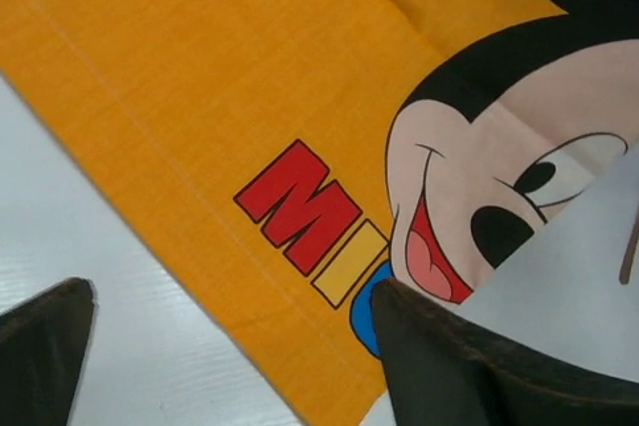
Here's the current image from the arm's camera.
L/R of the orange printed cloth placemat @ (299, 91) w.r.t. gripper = right
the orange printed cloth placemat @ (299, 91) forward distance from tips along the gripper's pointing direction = 25 cm
